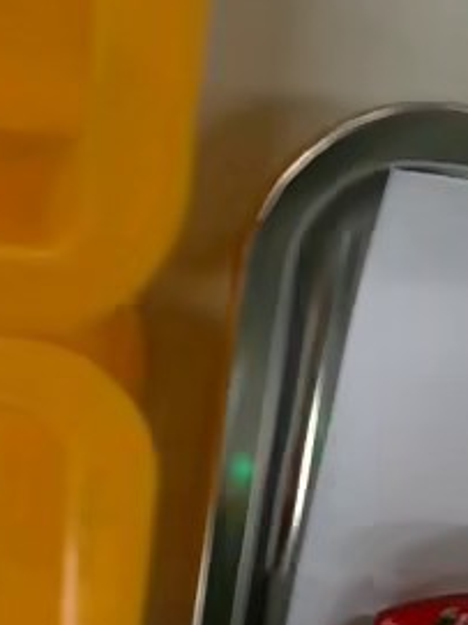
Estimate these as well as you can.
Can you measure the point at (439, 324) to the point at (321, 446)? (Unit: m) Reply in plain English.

Taking depth into account, the point at (439, 324) and the point at (321, 446) are 0.045 m apart.

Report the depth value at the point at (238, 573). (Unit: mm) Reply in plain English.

Measured from the camera, the point at (238, 573) is 227 mm away.

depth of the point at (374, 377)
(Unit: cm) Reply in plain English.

The distance between the lens and the point at (374, 377) is 23.4 cm.

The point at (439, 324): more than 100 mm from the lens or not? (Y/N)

Y

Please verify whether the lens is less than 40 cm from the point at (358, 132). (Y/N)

Y

